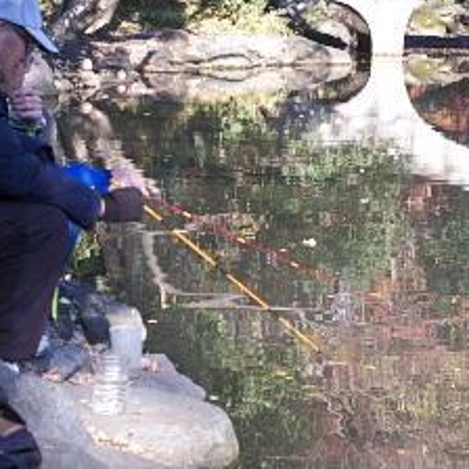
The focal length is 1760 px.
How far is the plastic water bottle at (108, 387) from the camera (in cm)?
572.7
